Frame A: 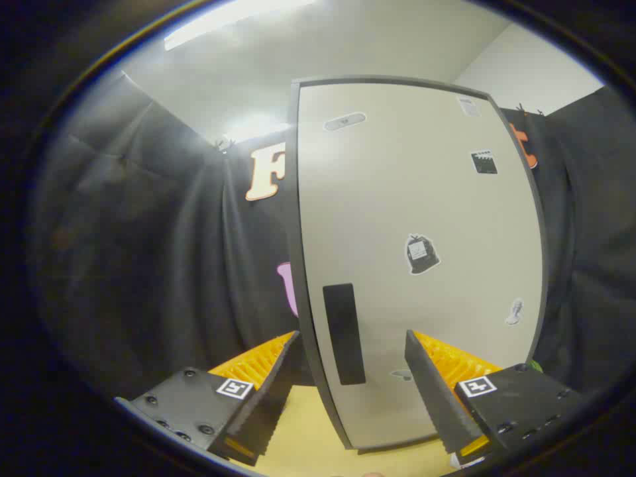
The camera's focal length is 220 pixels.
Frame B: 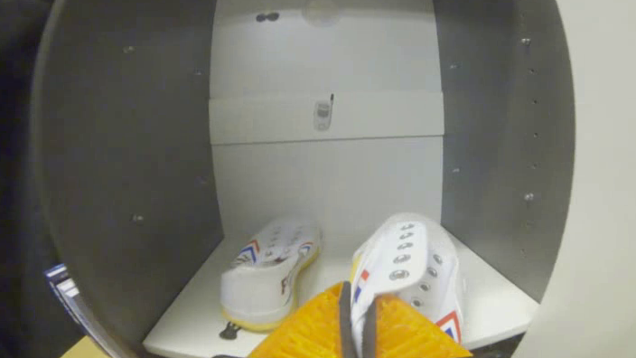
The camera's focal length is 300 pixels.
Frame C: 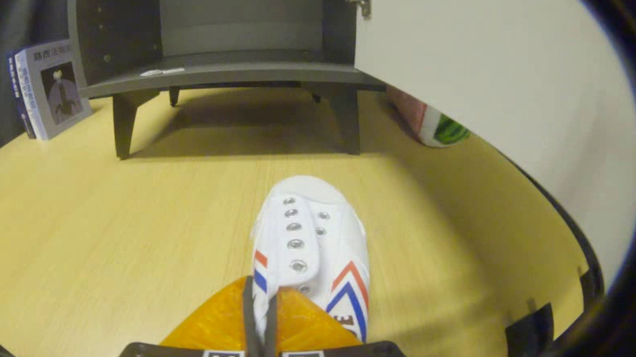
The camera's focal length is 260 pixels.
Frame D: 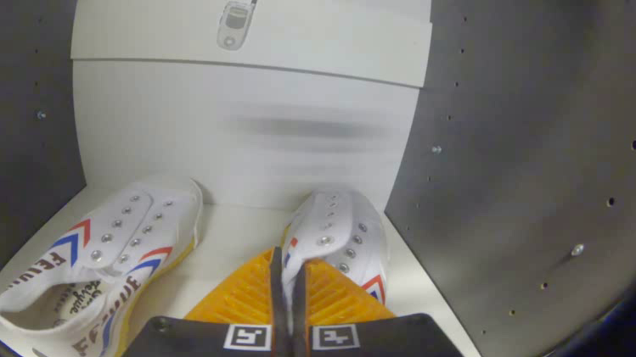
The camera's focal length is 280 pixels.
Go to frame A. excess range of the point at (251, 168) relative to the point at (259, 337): 15.0 cm
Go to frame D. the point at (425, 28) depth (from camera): 20.9 cm
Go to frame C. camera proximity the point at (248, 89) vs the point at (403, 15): the point at (403, 15)
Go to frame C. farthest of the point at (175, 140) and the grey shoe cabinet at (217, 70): the point at (175, 140)
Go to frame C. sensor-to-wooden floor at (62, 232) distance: 17.1 cm
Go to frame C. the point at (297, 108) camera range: 53.7 cm
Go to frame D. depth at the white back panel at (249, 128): 23.5 cm
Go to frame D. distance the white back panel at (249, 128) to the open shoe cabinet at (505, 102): 20.3 cm
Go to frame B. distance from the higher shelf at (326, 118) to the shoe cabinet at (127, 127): 26.8 cm
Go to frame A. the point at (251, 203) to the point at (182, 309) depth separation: 27.5 cm
